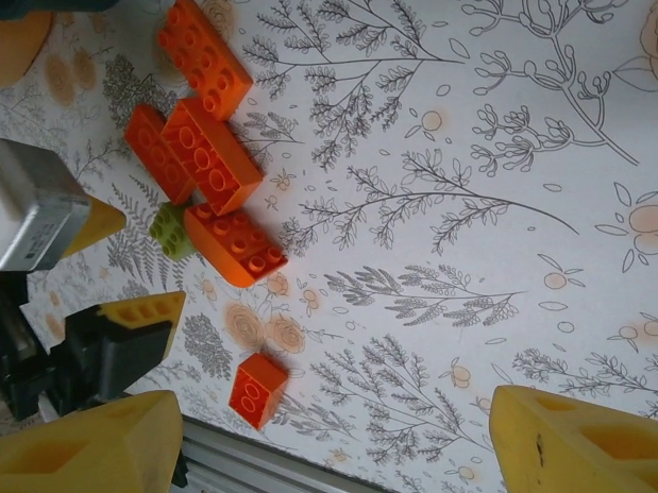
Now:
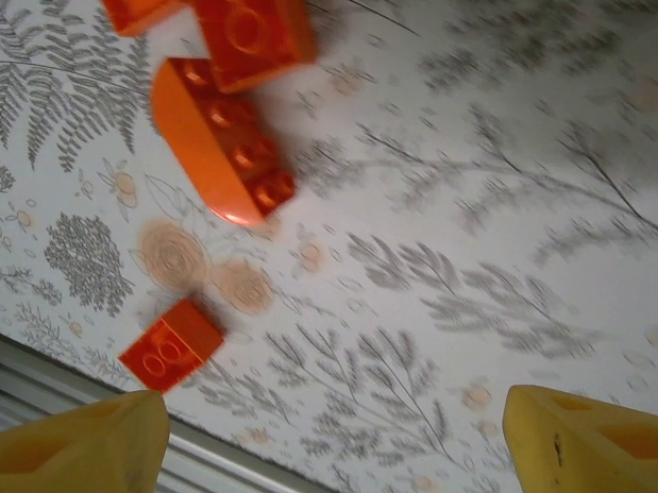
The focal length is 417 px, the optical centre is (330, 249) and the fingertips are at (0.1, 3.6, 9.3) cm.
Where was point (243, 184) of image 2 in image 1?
[239, 263]
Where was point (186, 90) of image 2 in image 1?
[199, 222]
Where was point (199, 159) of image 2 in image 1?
[216, 257]
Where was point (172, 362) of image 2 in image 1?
[256, 399]
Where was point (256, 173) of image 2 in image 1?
[249, 254]
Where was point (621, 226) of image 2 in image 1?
[472, 207]
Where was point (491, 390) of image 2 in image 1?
[466, 366]
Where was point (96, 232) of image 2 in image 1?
[203, 323]
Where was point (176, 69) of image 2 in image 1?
[193, 213]
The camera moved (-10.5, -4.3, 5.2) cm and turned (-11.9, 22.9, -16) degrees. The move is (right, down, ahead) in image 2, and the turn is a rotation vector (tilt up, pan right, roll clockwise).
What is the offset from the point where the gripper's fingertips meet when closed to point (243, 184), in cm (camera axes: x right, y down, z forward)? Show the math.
Same point in image 1: (239, 263)
Lens distortion: small
Corrected for the turn = (239, 263) rotated by (11.9, -22.9, 16) degrees = (46, 111)
Shift in x = 46 − 243 = -197 px
Pixels from centre = 46 − 330 = -284 px
Depth = (focal length × move right − pixels from centre × move ahead) / shift = (417 × (-10.5) − (-284) × 5.2) / (-197) = (-4378.5 − (-1476.8)) / (-197) = -2901.7 / (-197) = 14.7 cm
Right of the camera = (x − centre x) × depth / focal length = (243 − 330) × 14.7 / 417 = -3.1 cm
Down from the camera = (y − centre y) × depth / focal length = (184 − 249) × 14.7 / 417 = -2.3 cm
From the fingertips = (right, down, depth) − fingertips = (-3.1, -2.3, 14.7) − (0.1, 3.6, 9.3) = (-3.2, -5.9, 5.4) cm
Between the fingers? no
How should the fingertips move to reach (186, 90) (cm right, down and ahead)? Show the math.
Same point in image 1: (199, 222)
Lens distortion: small
Corrected for the turn = (199, 222) rotated by (11.9, -22.9, 16) degrees = (-4, 39)
Shift in x = -4 − 186 = -190 px
Pixels from centre = -4 − 330 = -334 px
Depth = (focal length × move right − pixels from centre × move ahead) / shift = (417 × (-10.5) − (-334) × 5.2) / (-190) = (-4378.5 − (-1736.8)) / (-190) = -2641.7 / (-190) = 13.9 cm
Right of the camera = (x − centre x) × depth / focal length = (186 − 330) × 13.9 / 417 = -4.8 cm
Down from the camera = (y − centre y) × depth / focal length = (90 − 249) × 13.9 / 417 = -5.3 cm
From the fingertips = (right, down, depth) − fingertips = (-4.8, -5.3, 13.9) − (0.1, 3.6, 9.3) = (-4.9, -8.9, 4.6) cm
Between the fingers? no
